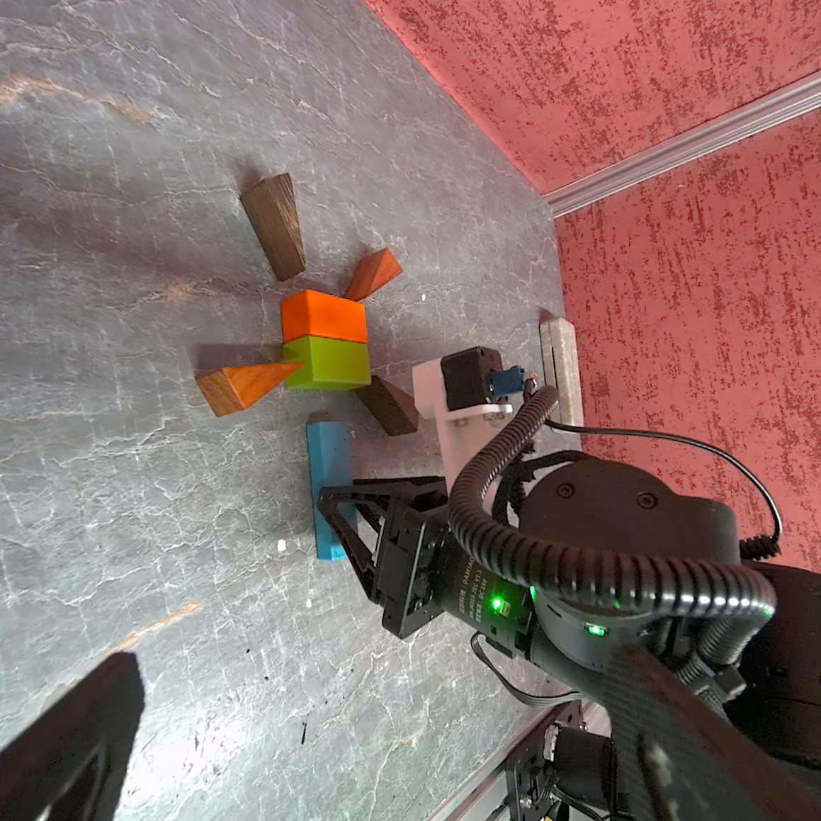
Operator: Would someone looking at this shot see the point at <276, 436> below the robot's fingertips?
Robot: No.
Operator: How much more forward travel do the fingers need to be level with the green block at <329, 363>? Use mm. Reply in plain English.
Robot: Looks like 244 mm.
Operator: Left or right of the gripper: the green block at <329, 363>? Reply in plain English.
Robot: For the green block at <329, 363>, it's left.
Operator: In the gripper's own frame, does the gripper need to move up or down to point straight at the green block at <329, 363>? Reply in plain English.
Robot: Move down.
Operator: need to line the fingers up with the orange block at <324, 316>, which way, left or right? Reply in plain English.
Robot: Confirmed: left.
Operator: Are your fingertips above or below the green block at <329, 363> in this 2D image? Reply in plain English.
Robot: The fingertips appear below the green block at <329, 363> in the 2D image.
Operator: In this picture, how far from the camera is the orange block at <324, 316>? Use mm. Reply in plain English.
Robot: That's 334 mm.
